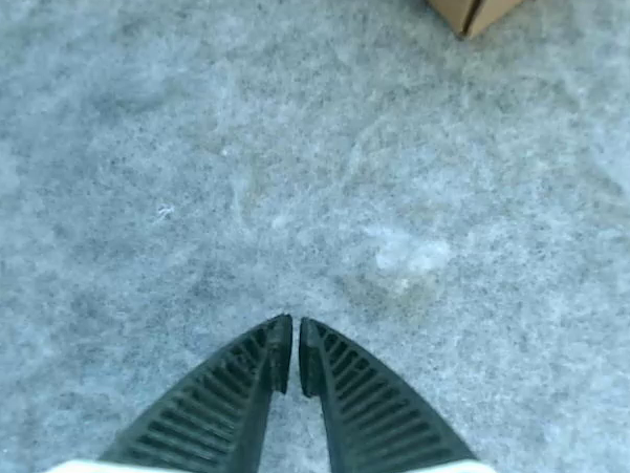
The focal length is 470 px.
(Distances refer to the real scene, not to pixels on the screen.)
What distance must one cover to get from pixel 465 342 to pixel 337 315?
3.8 cm

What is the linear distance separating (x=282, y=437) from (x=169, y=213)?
74 millimetres

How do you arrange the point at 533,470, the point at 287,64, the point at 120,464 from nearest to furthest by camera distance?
1. the point at 120,464
2. the point at 533,470
3. the point at 287,64

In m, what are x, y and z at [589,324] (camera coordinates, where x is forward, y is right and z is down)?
(0.132, 0.078, 0.025)

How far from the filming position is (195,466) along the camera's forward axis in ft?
0.256

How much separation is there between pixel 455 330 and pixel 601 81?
0.287 feet

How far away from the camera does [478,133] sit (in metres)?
0.142

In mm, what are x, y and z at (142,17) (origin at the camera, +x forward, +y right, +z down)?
(159, -57, -72)

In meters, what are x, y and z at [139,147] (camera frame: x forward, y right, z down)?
(0.151, -0.055, -0.028)

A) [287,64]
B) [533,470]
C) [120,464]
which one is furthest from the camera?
[287,64]

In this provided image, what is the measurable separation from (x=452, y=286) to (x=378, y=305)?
2.2 centimetres

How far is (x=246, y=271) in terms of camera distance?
14.2cm

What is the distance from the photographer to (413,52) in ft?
0.486

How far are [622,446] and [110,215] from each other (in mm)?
162

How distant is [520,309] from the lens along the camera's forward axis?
5.26 inches

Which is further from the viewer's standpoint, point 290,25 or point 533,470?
point 290,25

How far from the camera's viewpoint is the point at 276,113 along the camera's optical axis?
5.86 inches

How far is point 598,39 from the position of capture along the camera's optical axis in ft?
0.471

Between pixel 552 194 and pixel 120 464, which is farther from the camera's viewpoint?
pixel 552 194

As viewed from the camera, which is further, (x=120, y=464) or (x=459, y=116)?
(x=459, y=116)

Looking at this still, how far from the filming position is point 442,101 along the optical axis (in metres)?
0.145

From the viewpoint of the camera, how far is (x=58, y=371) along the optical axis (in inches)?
5.56

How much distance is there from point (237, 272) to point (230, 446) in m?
0.065
